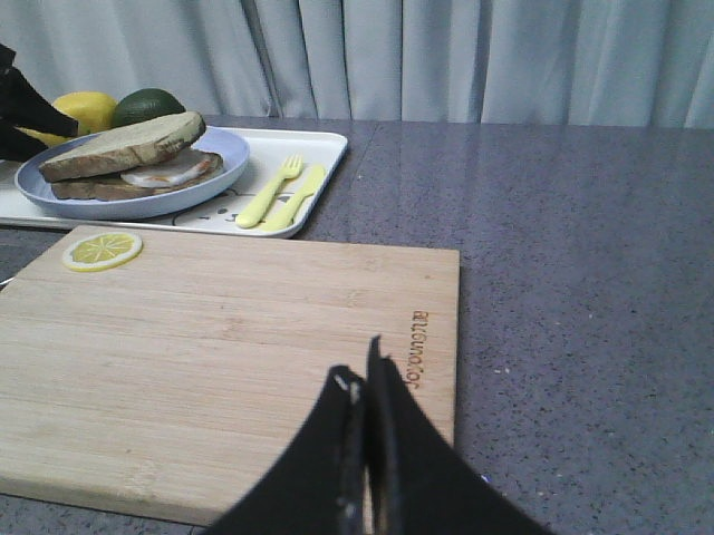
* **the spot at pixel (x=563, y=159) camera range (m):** 0.63
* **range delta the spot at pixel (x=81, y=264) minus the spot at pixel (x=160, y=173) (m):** -0.10
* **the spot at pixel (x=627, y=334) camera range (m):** 0.36
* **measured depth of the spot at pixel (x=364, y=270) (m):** 0.41
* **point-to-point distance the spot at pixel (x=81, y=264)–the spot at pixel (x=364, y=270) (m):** 0.22
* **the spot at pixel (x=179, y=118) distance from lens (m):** 0.55
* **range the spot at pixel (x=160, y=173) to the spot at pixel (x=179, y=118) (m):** 0.07
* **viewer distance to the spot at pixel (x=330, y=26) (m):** 0.72
